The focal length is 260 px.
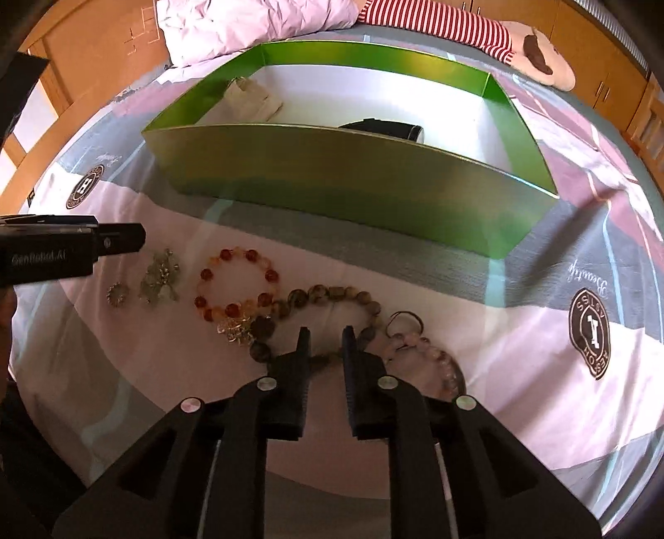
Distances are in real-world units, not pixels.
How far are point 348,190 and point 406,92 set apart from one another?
199 mm

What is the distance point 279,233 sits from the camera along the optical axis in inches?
6.64

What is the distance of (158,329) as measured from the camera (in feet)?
0.46

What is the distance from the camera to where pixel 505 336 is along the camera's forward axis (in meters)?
0.13

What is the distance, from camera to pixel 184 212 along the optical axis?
0.18 metres

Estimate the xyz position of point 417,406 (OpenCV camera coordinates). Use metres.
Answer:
(0.026, 0.039, 0.063)

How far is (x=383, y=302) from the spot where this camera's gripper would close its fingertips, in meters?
0.04

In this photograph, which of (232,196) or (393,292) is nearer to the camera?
(393,292)

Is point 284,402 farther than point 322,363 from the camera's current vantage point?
No

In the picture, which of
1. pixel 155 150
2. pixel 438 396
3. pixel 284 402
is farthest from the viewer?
pixel 155 150

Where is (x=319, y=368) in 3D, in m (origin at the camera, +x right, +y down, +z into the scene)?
(-0.004, 0.053, 0.131)

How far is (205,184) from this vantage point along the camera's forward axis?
0.17 metres

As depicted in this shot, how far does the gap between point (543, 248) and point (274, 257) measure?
218 millimetres

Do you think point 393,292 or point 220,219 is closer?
point 393,292

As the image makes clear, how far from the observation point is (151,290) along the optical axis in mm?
153

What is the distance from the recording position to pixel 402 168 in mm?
117

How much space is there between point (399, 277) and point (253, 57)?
0.957ft

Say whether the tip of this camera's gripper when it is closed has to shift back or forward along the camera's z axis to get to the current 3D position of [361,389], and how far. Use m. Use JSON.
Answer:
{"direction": "back", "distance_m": 0.053}

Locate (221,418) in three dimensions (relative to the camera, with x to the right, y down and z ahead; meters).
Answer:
(-0.032, 0.045, 0.063)

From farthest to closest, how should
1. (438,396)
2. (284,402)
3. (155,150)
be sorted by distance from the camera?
(155,150), (438,396), (284,402)

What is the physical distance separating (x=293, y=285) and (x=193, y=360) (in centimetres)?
7.8

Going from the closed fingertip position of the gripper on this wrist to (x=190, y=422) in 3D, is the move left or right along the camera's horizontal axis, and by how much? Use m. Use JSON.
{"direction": "left", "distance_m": 0.040}

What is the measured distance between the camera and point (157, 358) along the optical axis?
0.13m

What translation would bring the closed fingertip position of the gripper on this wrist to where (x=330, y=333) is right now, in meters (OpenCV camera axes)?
(0.000, -0.002, 0.010)

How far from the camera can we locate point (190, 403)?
0.06 meters

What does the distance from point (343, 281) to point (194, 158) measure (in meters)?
0.13

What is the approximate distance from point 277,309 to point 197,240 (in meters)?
0.08
